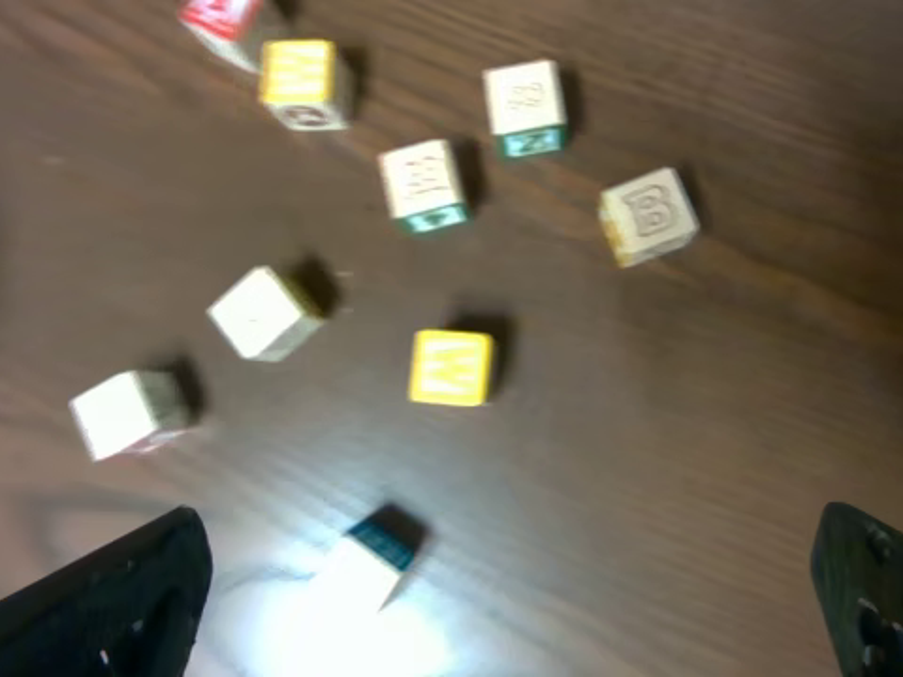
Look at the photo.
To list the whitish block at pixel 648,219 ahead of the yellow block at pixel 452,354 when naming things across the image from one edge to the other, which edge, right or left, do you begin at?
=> Right
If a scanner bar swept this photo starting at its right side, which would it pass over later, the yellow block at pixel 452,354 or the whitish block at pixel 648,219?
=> The yellow block
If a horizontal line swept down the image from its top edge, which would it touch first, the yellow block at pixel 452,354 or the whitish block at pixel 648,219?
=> The whitish block
